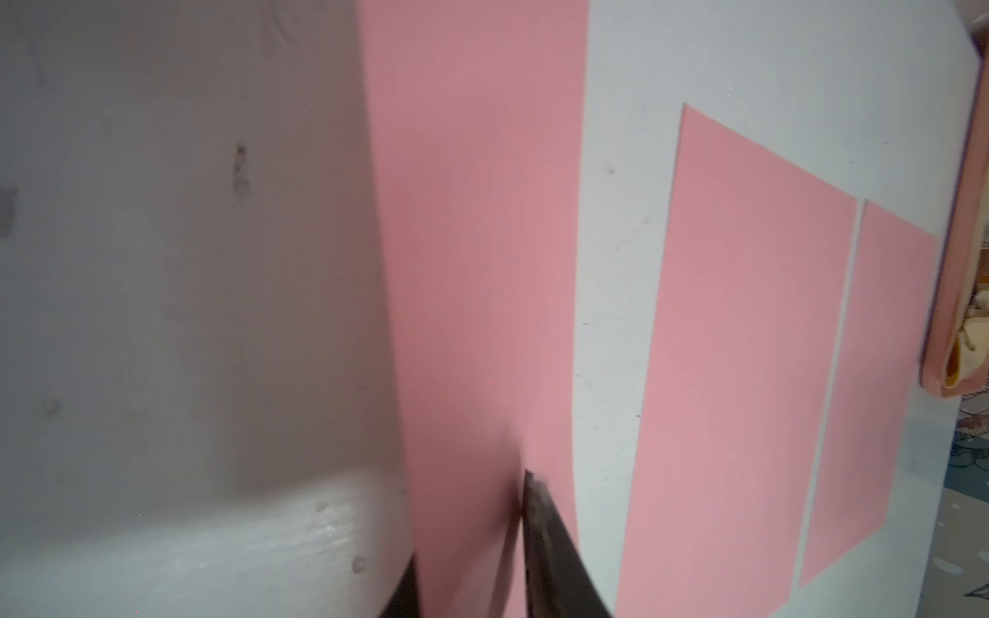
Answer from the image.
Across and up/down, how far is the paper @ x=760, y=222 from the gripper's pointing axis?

right by 14.4cm, up by 4.0cm

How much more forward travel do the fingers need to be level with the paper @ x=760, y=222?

12.2cm

